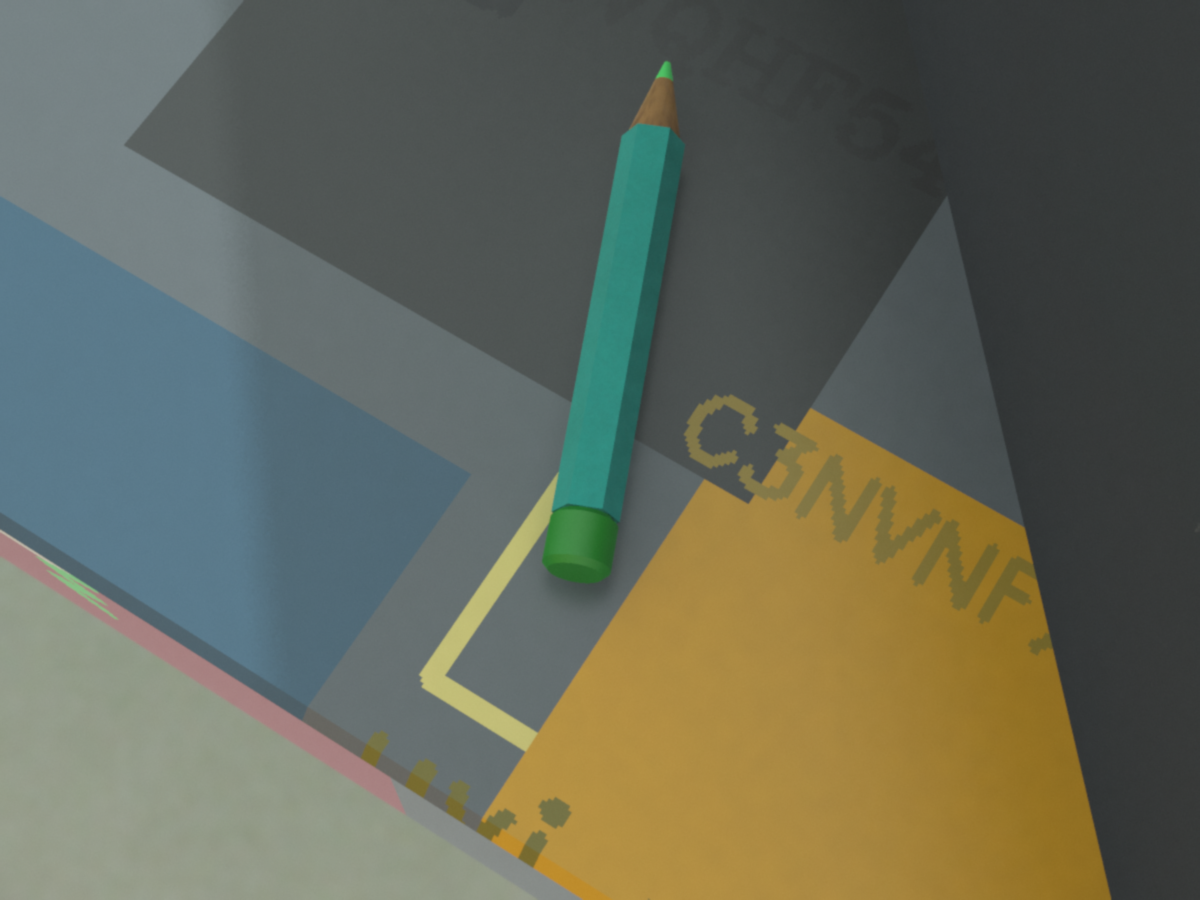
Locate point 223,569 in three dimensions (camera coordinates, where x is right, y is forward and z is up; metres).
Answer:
(-0.058, 0.307, -0.018)

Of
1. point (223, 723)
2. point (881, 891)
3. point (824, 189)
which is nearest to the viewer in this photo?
point (881, 891)

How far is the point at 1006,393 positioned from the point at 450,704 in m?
0.097

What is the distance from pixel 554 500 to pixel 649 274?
0.131 ft

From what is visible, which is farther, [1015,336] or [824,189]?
[824,189]

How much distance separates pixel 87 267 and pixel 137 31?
0.150 ft

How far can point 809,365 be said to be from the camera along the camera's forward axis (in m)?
0.319

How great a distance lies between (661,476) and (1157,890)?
0.096m

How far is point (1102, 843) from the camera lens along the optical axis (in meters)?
0.287

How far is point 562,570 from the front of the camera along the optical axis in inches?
11.83

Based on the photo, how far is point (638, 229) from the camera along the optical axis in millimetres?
318

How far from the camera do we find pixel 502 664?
0.986 ft

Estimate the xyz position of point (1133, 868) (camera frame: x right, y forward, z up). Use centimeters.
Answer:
(7.3, 27.4, -5.7)

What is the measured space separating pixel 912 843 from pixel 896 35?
0.139 m

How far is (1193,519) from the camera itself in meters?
0.232

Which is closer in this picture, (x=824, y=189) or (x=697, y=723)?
(x=697, y=723)

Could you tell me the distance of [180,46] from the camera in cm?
34.3

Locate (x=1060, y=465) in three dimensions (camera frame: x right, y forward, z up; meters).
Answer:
(0.065, 0.284, -0.002)

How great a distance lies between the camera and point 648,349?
314mm

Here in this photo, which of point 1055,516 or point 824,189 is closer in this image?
point 1055,516

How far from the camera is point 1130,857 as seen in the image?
0.274m

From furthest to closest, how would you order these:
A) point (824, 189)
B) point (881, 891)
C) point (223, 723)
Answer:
point (223, 723) → point (824, 189) → point (881, 891)

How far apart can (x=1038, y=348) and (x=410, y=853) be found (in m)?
0.686
